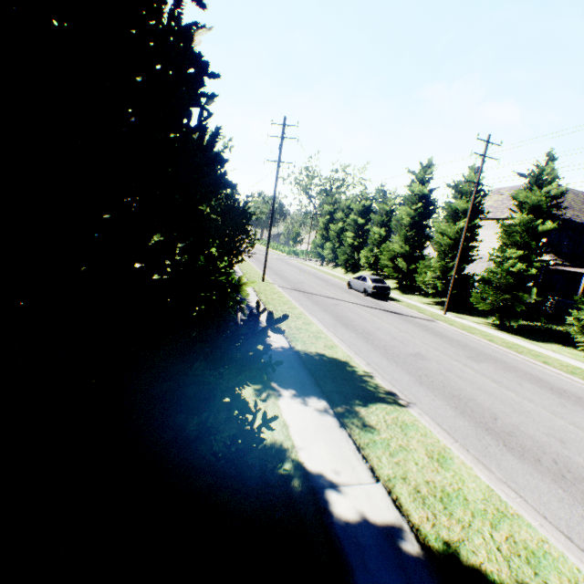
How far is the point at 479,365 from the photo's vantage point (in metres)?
11.2

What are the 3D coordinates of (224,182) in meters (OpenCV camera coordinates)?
(-0.83, -1.33, 3.57)

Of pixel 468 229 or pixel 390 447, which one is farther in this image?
pixel 468 229

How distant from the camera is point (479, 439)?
6.40 meters

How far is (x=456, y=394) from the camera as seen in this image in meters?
8.41

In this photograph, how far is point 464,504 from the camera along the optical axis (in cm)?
445

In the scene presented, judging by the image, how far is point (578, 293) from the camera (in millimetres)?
21000

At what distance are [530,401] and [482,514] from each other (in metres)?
6.12

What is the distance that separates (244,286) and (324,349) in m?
6.29

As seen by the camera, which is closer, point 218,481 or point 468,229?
point 218,481

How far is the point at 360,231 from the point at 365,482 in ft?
120

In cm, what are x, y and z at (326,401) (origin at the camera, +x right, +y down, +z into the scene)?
(79, 255, 676)

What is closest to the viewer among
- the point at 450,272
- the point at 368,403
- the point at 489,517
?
the point at 489,517

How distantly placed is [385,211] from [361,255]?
5.68m

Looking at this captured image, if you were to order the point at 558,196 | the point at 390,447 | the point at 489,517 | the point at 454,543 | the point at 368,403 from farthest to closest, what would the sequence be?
the point at 558,196, the point at 368,403, the point at 390,447, the point at 489,517, the point at 454,543

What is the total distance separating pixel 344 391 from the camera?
7.40m

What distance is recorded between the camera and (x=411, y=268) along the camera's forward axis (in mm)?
27875

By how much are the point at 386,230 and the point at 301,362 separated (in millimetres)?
28799

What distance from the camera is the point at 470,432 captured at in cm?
659

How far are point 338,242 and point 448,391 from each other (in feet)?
123

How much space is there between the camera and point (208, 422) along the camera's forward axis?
238 centimetres

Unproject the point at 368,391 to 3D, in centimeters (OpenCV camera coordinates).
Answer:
(198, 257, 759)
